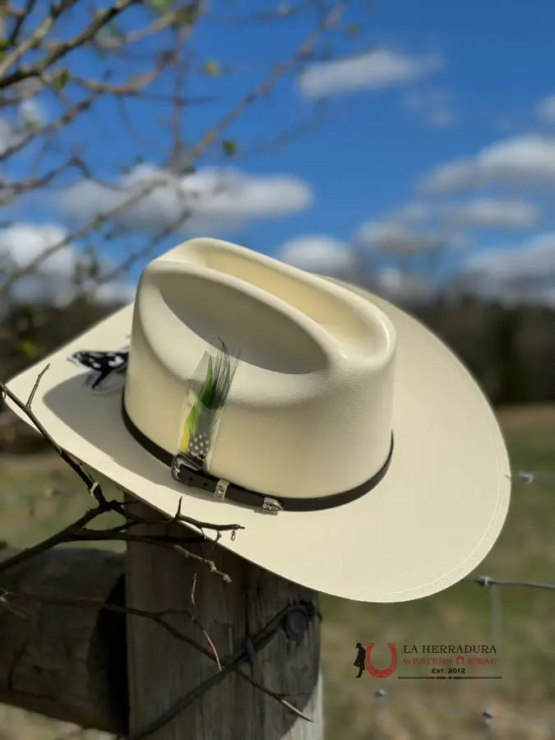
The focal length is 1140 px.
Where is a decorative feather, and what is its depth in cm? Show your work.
Pixel: (207, 404)
Edges: (191, 455), (227, 349)
Size in the image = sqrt((227 - 191)^2 + (455 - 349)^2) = 112 px
True size ≈ 7.6 cm
Distance = focal length * true size / size in the image = 1140 * 7.6 / 112 = 77.4 cm
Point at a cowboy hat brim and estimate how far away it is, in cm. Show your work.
Pixel: (340, 539)
Edges: (16, 412), (505, 506)
Size in the image = sqrt((505 - 16)^2 + (506 - 412)^2) = 498 px
True size ≈ 36.7 cm
Distance = focal length * true size / size in the image = 1140 * 36.7 / 498 = 84.0 cm
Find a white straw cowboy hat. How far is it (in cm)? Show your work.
Pixel: (284, 423)
Edges: (79, 337), (502, 518)
Size in the image = sqrt((502 - 79)^2 + (518 - 337)^2) = 460 px
True size ≈ 32.2 cm
Distance = focal length * true size / size in the image = 1140 * 32.2 / 460 = 79.8 cm
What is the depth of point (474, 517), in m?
0.855
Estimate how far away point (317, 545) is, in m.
0.780
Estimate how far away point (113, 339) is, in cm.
94.3
